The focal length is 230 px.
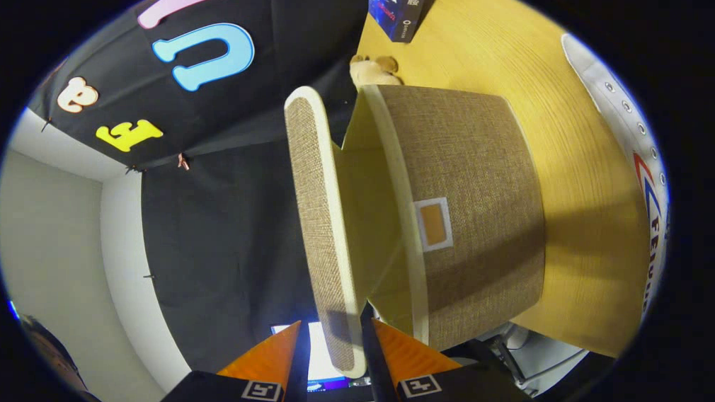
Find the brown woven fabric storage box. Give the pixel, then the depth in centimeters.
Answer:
(471,224), 16.3 centimeters

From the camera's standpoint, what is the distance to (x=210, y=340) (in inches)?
33.75

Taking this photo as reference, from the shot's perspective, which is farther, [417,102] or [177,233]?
[177,233]

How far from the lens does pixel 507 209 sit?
17.4 centimetres

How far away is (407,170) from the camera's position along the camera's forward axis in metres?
0.16

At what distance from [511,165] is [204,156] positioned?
1412 millimetres

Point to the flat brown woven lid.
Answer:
(316, 224)

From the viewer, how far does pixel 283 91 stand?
2.888ft

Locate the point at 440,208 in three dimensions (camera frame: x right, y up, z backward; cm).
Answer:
(5.9, -0.5, -15.8)

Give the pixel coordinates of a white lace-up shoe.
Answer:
(645, 168)

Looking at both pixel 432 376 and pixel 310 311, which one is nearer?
pixel 432 376

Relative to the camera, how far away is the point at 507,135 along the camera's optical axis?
189 mm

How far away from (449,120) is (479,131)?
0.03m

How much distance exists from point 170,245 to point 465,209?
1406mm

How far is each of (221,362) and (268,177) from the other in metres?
1.24

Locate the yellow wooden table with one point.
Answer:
[500, 48]

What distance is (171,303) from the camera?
2.892ft

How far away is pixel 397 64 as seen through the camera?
1.428ft

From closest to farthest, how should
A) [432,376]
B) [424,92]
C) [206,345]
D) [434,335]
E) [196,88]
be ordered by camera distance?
[432,376]
[434,335]
[424,92]
[196,88]
[206,345]

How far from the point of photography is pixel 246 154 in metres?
1.15

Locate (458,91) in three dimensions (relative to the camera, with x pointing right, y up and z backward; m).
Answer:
(0.096, 0.121, -0.182)
